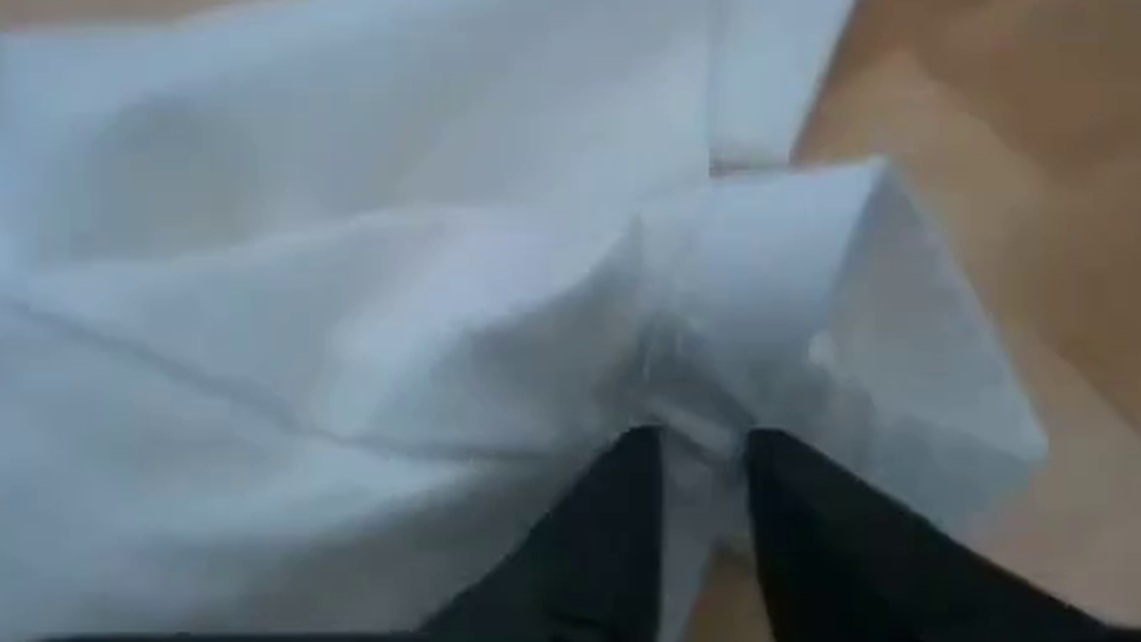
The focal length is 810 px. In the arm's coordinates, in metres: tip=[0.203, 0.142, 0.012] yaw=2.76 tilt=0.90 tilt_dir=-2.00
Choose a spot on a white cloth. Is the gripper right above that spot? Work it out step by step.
White cloth: at (692, 383)
Spot straight below the gripper: (707, 479)
Error right in the image ≈ -0.001 m
Error up in the image ≈ 0.011 m
Image right, in the arm's axes = (cos(yaw), sin(yaw)) = (cos(2.76), sin(2.76)) = (-0.928, 0.372)
Image up, in the arm's axes = (-sin(yaw), cos(yaw)) = (-0.372, -0.928)
Move = error right × image right + error up × image up = -0.001 × (-0.928, 0.372) + 0.011 × (-0.372, -0.928) = (-0.003, -0.011) m
Goal = tip + move = (0.203, 0.142) + (-0.003, -0.011) = (0.200, 0.131) m
Length of the move = √((-0.003)² + (-0.011)²) = 0.011 m
Lined up (within 0.02 m)? 0.011 < 0.02, so yes
